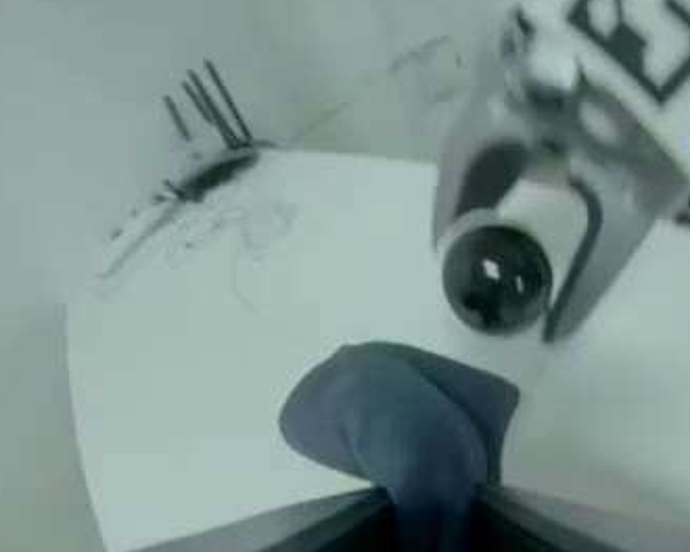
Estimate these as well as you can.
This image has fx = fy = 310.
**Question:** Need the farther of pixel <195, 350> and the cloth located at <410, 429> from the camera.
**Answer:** pixel <195, 350>

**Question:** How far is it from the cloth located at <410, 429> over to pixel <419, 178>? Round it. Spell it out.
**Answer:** thirty-eight centimetres

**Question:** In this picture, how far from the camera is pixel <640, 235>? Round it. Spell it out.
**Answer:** eleven centimetres

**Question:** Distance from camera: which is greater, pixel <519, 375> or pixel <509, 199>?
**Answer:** pixel <509, 199>

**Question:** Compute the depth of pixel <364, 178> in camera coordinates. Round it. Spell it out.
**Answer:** forty-six centimetres

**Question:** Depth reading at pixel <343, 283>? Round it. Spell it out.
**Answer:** thirty-three centimetres

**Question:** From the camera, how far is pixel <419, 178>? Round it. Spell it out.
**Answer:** forty-one centimetres

